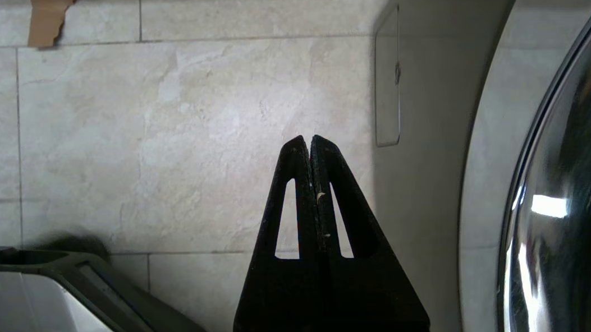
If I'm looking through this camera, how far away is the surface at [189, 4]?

55.6 cm

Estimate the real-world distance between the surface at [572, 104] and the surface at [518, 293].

10.6 cm

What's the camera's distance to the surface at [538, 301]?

20.6 cm

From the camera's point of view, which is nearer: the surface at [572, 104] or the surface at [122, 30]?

the surface at [572, 104]

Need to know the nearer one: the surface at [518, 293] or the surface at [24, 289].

the surface at [518, 293]

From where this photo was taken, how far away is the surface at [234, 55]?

56.0 cm

